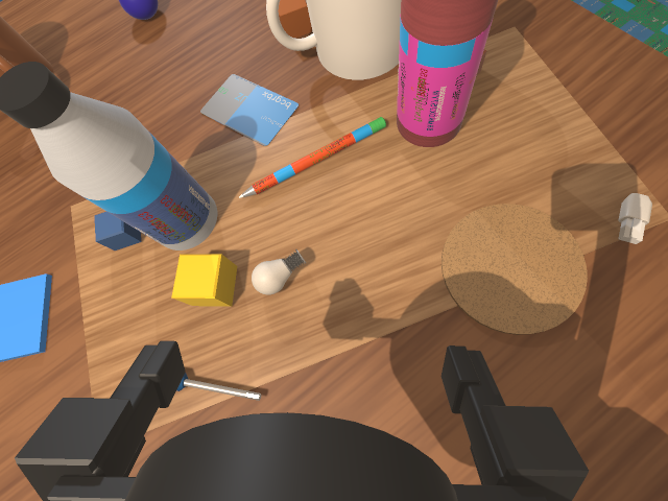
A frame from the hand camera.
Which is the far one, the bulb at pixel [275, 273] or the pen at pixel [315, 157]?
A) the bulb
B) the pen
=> B
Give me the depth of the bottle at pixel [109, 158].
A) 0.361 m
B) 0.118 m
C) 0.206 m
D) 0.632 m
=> C
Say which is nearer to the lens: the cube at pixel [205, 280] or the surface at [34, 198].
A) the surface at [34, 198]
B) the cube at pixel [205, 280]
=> B
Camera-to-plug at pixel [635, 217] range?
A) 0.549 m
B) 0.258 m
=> B
